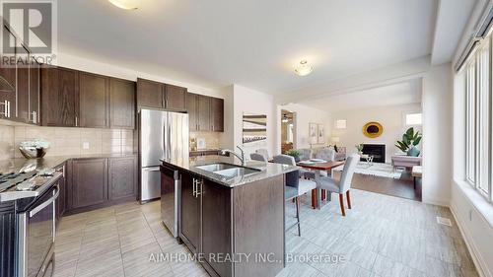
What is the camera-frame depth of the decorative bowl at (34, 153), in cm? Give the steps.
Edge pixels: (19, 150), (47, 149)
Physical size across the line of sight ≈ 37.7 cm
Apparent size = √((47 - 19)² + (150 - 149)²) = 28 px
Focal length ≈ 180 px
Distance = focal length × physical size / apparent size = 180 × 37.7 / 28 = 242.4 cm
